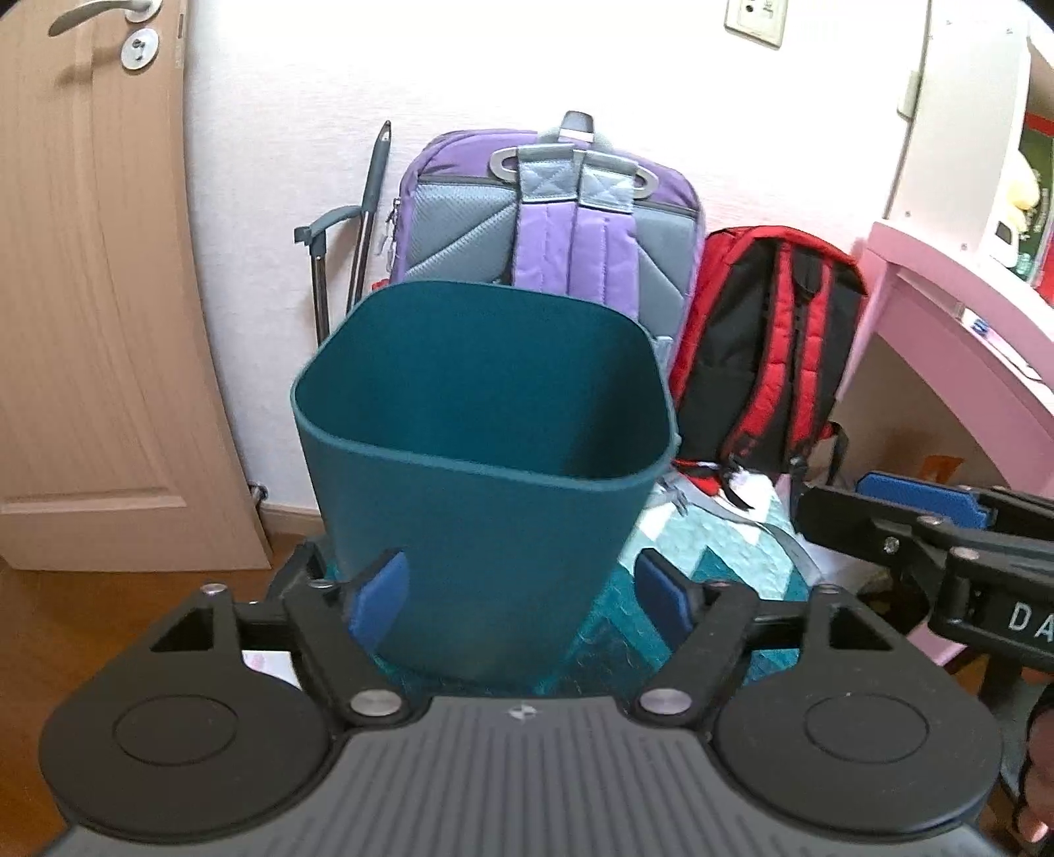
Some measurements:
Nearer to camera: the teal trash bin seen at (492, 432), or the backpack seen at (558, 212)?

The backpack

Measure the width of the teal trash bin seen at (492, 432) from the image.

18.5cm

